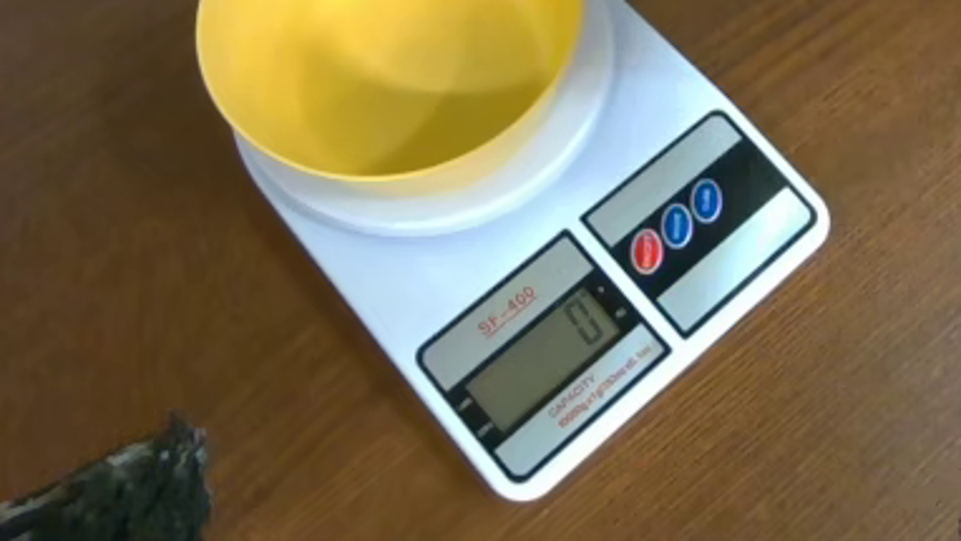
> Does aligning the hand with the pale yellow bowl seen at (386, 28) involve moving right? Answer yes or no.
no
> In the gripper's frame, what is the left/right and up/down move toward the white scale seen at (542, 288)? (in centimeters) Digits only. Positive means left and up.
(1.9, -7.9)
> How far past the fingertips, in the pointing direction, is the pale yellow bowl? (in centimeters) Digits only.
22.3
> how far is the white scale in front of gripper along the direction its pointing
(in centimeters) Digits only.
16.8
